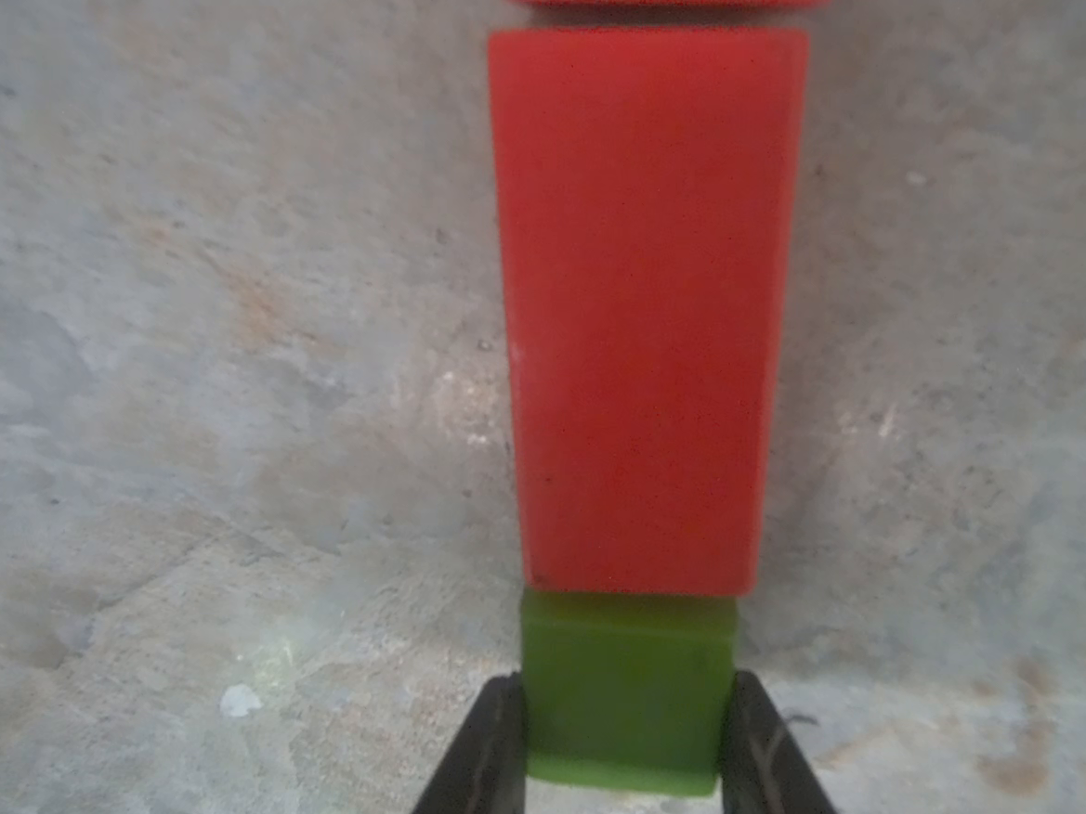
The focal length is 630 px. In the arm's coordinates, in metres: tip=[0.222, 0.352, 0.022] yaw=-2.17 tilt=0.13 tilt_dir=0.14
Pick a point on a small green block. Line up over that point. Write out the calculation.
Small green block: pixel (621, 650)
Going straight down, the gripper lands at: (625, 694)
Gap right in the picture: about 0.000 m
Gap up in the picture: about 0.014 m
Picture right, in the arm's axes = (cos(yaw), sin(yaw)) = (cos(-2.17), sin(-2.17)) = (-0.564, -0.826)
Picture up, in the arm's axes = (-sin(yaw), cos(yaw)) = (0.826, -0.564)
Move = gap right * picture right + gap up * picture up = 0.000 * (-0.564, -0.826) + 0.014 * (0.826, -0.564) = (0.012, -0.008) m
New position = tip + move = (0.222, 0.352) + (0.012, -0.008) = (0.234, 0.344) m
Length of the move = sqrt(0.012^2 + (-0.008)^2) = 0.014 m
Already lined up (within 0.02 m)? 0.014 < 0.02, so yes
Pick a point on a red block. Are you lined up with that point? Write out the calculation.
Red block: pixel (643, 314)
Going straight down, the gripper lands at: (625, 694)
Gap right in the picture: about 0.002 m
Gap up in the picture: about 0.061 m
Picture right, in the arm's axes = (cos(yaw), sin(yaw)) = (cos(-2.17), sin(-2.17)) = (-0.564, -0.826)
Picture up, in the arm's axes = (-sin(yaw), cos(yaw)) = (0.826, -0.564)
Move = gap right * picture right + gap up * picture up = 0.002 * (-0.564, -0.826) + 0.061 * (0.826, -0.564) = (0.049, -0.036) m
New position = tip + move = (0.222, 0.352) + (0.049, -0.036) = (0.271, 0.316) m
Length of the move = sqrt(0.049^2 + (-0.036)^2) = 0.061 m
Lined up (within 0.02 m)? 0.061 >= 0.02, so no
